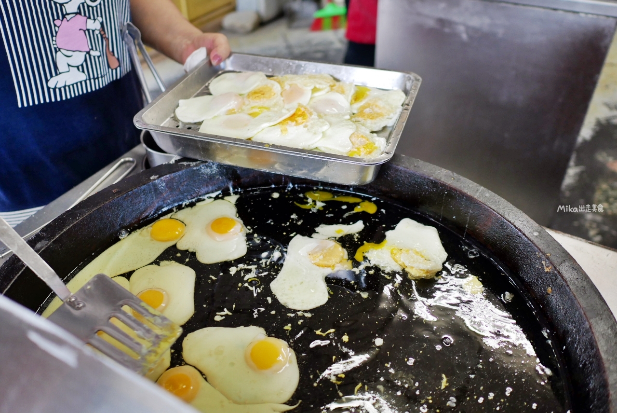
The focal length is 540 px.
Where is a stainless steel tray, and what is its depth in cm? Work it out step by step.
Position in the image: (264, 152)
Endpoints: (134, 119), (403, 122)
Size in the image = √((403 − 134)² + (122 − 119)²) = 269 px
Real size ≈ 31.2 cm
Depth = focal length × real size / size in the image = 540 × 31.2 / 269 = 62.6 cm
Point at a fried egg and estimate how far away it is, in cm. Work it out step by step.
Position in the image: (127, 254)
Endpoints: (42, 313), (182, 222)
Size in the image = √((182 − 42)² + (313 − 222)²) = 167 px
Real size ≈ 19.2 cm
Depth = focal length × real size / size in the image = 540 × 19.2 / 167 = 62.1 cm
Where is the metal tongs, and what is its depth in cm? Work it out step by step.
Position in the image: (131, 42)
Endpoints: (127, 22), (152, 101)
Size in the image = √((152 − 127)² + (101 − 22)²) = 83 px
Real size ≈ 11.1 cm
Depth = focal length × real size / size in the image = 540 × 11.1 / 83 = 72.2 cm
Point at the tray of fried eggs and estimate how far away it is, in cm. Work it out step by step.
Position in the image: (286, 115)
Endpoints: (140, 113), (407, 118)
Size in the image = √((407 − 140)² + (118 − 113)²) = 267 px
Real size ≈ 34.1 cm
Depth = focal length × real size / size in the image = 540 × 34.1 / 267 = 69.0 cm
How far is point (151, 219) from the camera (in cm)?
67.1
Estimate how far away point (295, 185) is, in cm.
72.6
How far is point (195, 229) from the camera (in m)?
0.657
